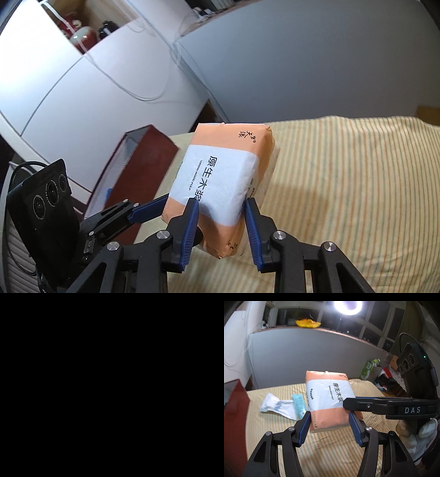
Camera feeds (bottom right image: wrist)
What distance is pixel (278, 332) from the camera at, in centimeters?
35.0 cm
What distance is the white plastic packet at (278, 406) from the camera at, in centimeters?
20.1 cm
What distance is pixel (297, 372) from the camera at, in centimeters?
61.8 cm
